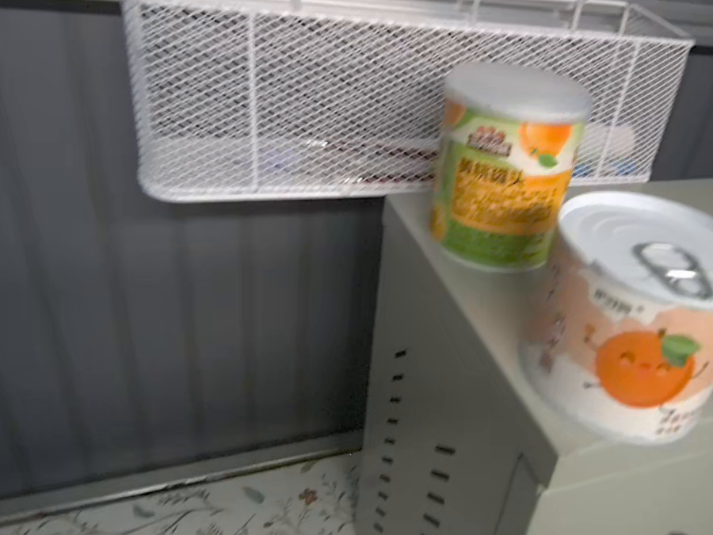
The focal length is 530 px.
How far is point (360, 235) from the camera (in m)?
0.530
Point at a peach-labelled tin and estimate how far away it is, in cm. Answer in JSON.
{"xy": [654, 284], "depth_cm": 17.8}
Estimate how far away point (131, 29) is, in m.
0.285
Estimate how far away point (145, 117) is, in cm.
30.5
